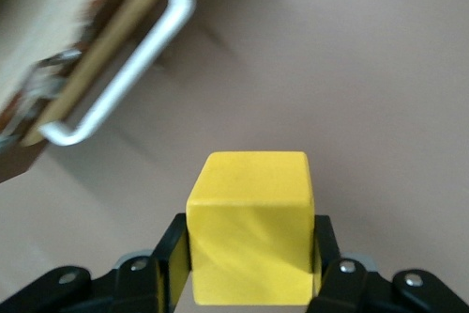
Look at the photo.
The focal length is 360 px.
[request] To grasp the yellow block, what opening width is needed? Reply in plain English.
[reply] A gripper closing on the yellow block needs an opening of about 48 mm.
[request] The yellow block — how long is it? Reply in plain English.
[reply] The estimate for the length of the yellow block is 68 mm.
